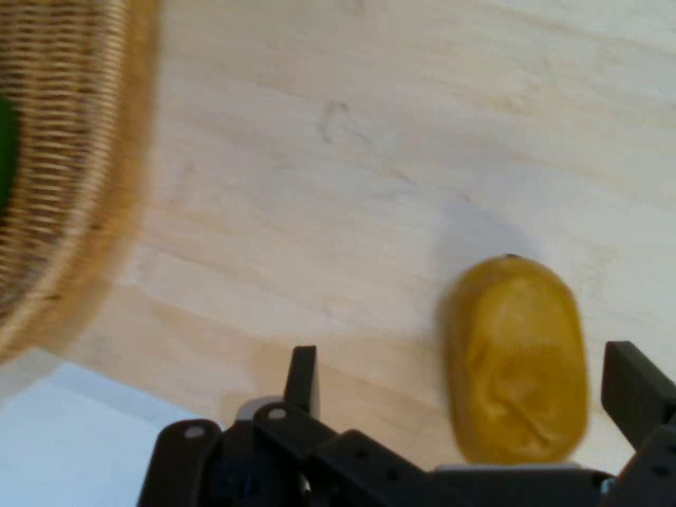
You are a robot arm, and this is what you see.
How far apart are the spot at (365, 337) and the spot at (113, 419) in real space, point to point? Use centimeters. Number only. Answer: 14.1
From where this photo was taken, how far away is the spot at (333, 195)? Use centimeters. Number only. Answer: 32.7
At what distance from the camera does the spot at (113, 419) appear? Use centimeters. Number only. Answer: 33.7
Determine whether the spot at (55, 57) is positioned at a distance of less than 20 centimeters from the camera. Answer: No
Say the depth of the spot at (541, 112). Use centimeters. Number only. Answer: 31.4
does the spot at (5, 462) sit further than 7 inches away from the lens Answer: Yes
